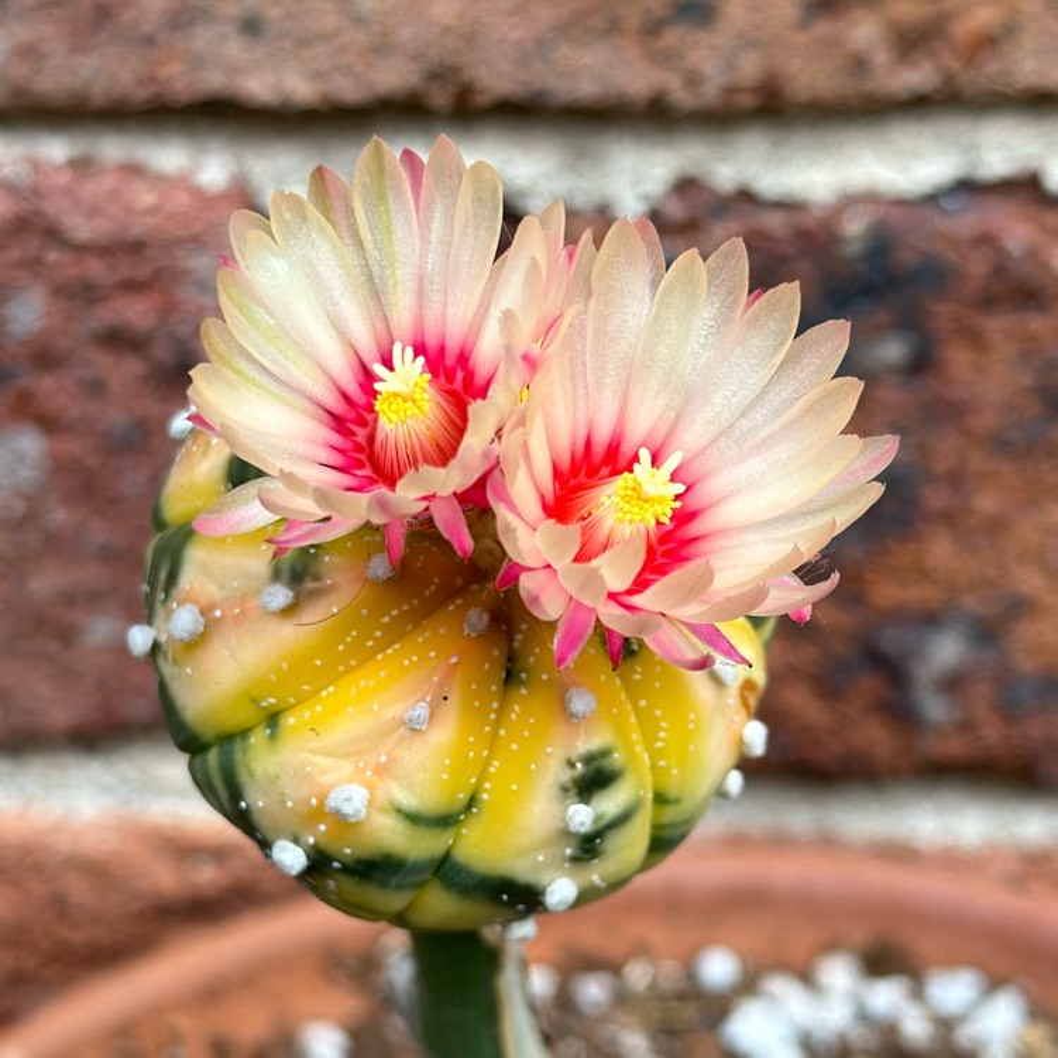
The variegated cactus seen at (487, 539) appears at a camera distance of 17.7 cm.
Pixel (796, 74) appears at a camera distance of 26.4 cm.
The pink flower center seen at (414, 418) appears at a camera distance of 17.0 cm.
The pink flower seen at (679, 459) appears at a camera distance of 17.2 cm.
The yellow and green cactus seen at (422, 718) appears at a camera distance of 17.1 cm.
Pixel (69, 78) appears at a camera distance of 26.4 cm.
